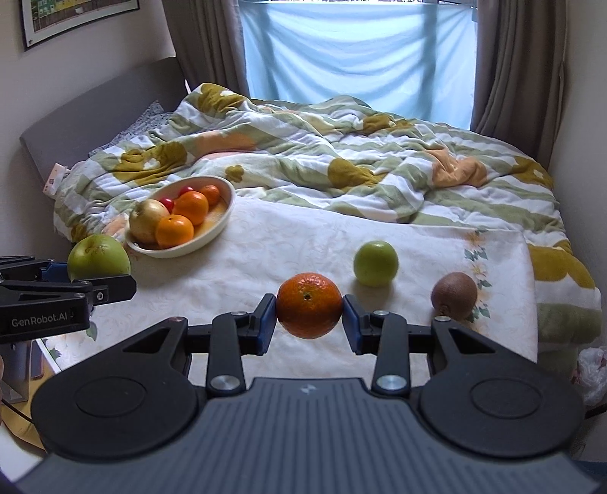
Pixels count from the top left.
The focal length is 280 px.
(1) Would shifting the orange at (309, 305) to the right, in the camera's view, reduce its clearance from the kiwi?
(a) yes
(b) no
Solution: a
(2) Is the kiwi more or less of a hazard to an arm working on the right side of the view than to one on the left?
(a) less
(b) more
Solution: b
(3) Would the orange at (309, 305) lead if the kiwi and the orange at (309, 305) got reeled in toward the camera together?
(a) no
(b) yes
Solution: b
